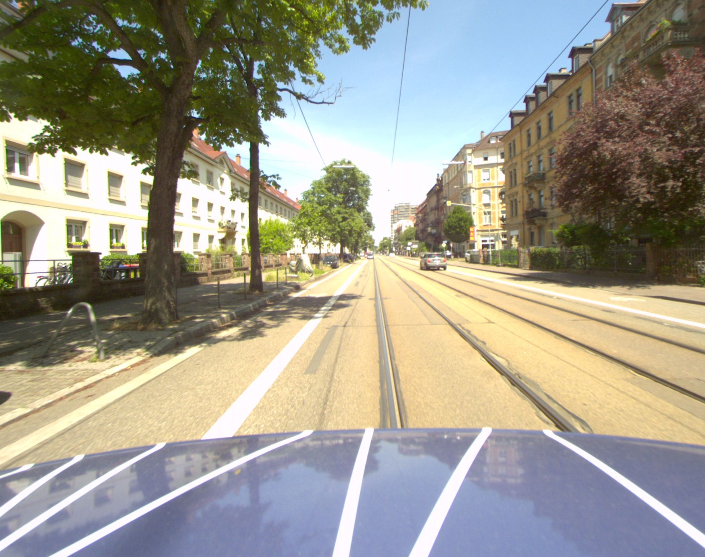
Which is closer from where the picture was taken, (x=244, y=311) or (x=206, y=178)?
(x=244, y=311)

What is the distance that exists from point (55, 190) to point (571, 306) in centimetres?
2191

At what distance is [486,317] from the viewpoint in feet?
27.8

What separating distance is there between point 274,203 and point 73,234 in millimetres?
35751

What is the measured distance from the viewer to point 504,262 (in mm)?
29193

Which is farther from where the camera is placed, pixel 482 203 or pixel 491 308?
pixel 482 203

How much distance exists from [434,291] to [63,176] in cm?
1841

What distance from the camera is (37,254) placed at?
53.7 feet

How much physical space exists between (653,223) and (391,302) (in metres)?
10.6

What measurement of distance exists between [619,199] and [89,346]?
17.1 m

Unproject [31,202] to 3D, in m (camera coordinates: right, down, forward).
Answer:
(-13.87, -3.35, 15.67)

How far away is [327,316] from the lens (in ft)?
31.6

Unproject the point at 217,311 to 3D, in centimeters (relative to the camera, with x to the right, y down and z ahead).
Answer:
(-374, 90, 1007)

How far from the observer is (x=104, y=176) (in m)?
19.7

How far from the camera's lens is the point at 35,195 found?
15.9 metres

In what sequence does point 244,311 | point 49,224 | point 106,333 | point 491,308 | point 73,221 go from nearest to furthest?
point 106,333 < point 491,308 < point 244,311 < point 49,224 < point 73,221

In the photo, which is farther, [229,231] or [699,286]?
[229,231]

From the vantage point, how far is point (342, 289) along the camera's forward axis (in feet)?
53.1

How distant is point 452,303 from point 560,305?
119 inches

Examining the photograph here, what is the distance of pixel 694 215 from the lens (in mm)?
11106

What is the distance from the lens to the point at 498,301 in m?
11.0

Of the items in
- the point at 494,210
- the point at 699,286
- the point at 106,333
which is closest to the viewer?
the point at 106,333

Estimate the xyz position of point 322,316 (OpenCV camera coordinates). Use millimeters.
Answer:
(-779, 1025, 9617)
